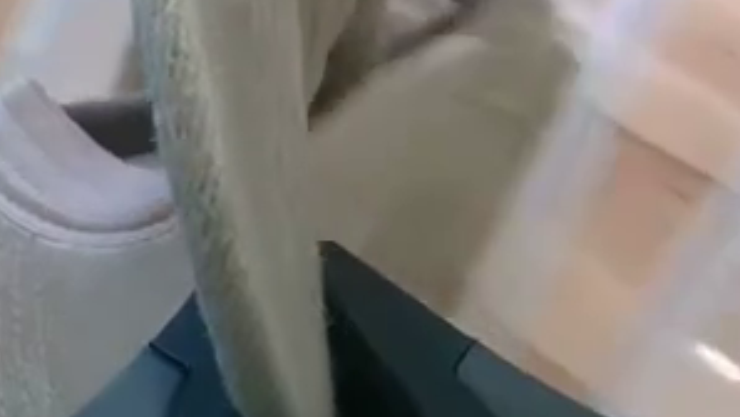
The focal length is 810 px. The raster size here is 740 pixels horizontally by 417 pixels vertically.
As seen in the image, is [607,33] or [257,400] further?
[607,33]

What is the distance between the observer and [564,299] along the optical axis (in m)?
0.37

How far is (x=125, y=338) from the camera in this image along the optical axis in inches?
6.93

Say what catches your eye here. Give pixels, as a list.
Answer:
- beige hat [254,31]

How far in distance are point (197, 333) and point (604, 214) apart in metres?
0.32

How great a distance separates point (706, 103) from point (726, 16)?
40 mm

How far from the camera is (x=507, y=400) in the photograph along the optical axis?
0.223 ft

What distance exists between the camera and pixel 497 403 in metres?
0.07

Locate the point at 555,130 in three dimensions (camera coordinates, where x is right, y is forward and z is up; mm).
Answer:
(81, 381, 36)

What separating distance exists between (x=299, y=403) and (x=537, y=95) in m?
0.33

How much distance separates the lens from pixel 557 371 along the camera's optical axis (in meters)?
0.37

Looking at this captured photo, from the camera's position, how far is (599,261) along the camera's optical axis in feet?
1.21

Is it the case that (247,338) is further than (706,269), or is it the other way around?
(706,269)

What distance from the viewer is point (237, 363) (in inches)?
2.68

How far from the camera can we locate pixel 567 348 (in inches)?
14.46

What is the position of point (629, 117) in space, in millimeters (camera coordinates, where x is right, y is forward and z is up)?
(111, 375, 40)

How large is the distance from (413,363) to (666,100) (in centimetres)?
33.0
